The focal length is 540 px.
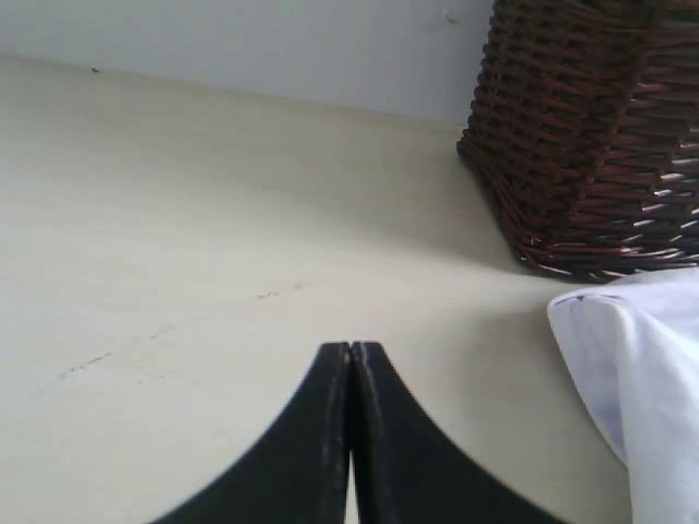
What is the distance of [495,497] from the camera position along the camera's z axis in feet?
0.21

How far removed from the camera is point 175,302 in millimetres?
364

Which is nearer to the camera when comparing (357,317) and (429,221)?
(357,317)

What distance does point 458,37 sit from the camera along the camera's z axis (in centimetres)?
62.1

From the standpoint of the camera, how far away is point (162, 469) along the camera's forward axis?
0.27 meters

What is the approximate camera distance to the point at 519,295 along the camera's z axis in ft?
1.40

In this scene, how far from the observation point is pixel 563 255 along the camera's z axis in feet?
1.44

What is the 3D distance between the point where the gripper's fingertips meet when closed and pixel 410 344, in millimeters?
253

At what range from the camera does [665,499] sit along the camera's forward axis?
0.21 m

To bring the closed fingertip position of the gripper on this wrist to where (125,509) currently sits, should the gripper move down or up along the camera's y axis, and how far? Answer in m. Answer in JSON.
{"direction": "down", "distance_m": 0.095}

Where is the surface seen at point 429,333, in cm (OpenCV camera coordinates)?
(5.8, 6.7, 37.8)

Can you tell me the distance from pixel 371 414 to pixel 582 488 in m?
0.27

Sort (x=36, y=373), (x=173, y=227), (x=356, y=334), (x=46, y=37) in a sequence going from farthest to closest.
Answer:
1. (x=46, y=37)
2. (x=173, y=227)
3. (x=356, y=334)
4. (x=36, y=373)

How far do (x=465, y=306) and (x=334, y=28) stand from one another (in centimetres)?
37.3

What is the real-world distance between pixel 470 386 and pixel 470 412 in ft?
0.06

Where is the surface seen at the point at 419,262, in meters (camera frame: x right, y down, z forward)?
(0.060, 0.020, 0.441)

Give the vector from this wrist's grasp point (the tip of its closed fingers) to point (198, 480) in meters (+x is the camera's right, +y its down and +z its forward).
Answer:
(-0.076, 0.089, 0.150)

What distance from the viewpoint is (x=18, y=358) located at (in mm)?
311

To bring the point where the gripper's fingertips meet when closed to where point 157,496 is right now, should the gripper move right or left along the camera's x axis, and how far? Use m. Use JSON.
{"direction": "left", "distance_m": 0.093}

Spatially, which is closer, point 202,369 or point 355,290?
point 202,369

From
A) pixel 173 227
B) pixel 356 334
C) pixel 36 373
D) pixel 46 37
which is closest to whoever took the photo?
pixel 36 373

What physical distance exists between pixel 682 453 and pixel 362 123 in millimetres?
492

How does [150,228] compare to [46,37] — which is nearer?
[150,228]

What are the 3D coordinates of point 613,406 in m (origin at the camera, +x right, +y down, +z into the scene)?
(0.170, 0.108, 0.348)

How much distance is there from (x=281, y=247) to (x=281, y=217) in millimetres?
42

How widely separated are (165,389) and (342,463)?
263mm

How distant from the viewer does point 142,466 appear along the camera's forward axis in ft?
0.89
